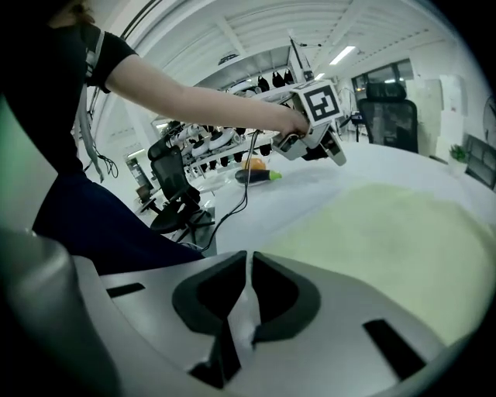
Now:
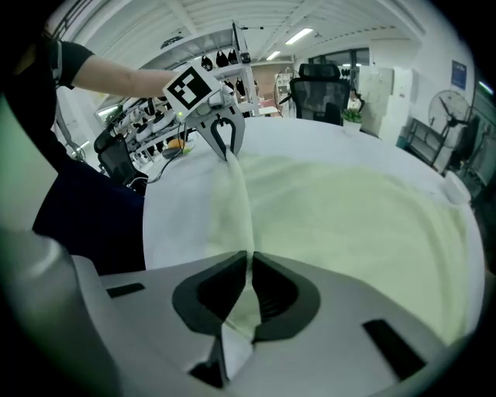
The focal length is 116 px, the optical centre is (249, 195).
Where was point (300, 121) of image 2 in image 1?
[399, 152]
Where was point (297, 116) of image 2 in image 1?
[370, 142]
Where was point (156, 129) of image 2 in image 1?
[212, 147]
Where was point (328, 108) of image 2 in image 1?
[399, 133]
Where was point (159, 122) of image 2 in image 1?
[216, 140]
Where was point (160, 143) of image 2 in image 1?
[215, 161]
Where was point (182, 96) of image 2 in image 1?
moved
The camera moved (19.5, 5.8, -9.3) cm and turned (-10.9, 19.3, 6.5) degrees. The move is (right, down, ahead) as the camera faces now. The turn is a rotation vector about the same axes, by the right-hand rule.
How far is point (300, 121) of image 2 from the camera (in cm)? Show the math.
Match in image 1: (399, 152)
Lens distortion: too large to triangulate
Depth by eye ≈ 43.1 cm
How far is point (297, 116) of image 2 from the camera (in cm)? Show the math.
Match in image 1: (370, 142)
Lens distortion: too large to triangulate
Depth by eye ≈ 86.5 cm
